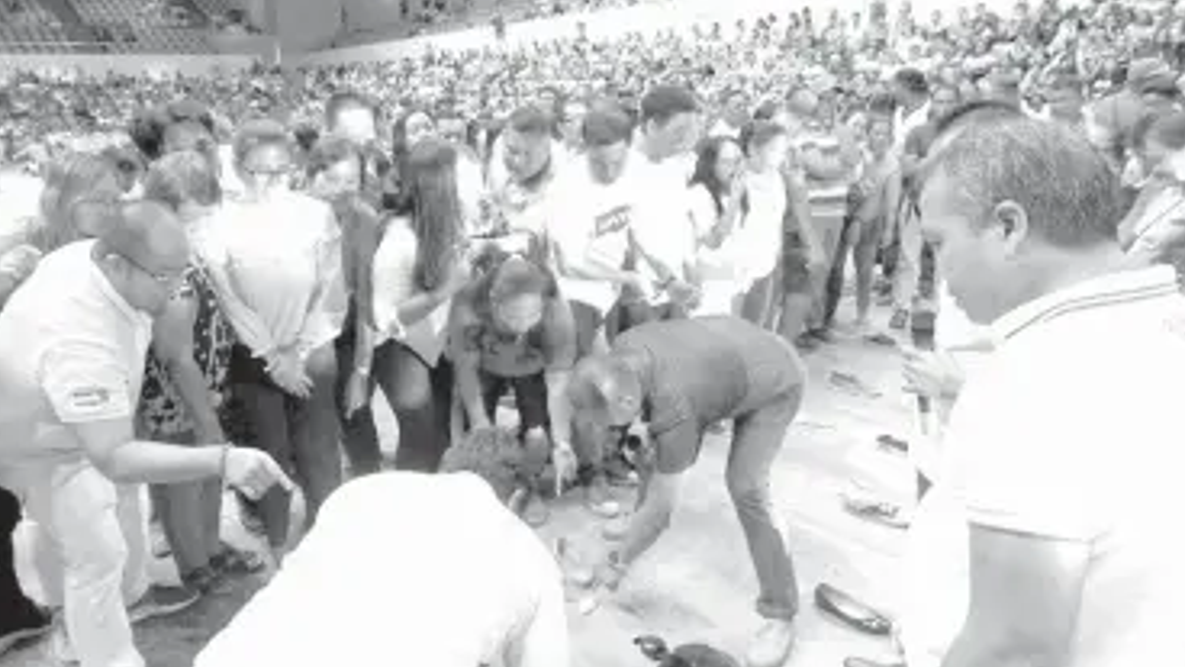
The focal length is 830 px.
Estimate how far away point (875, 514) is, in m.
3.467
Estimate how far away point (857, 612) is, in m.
2.787
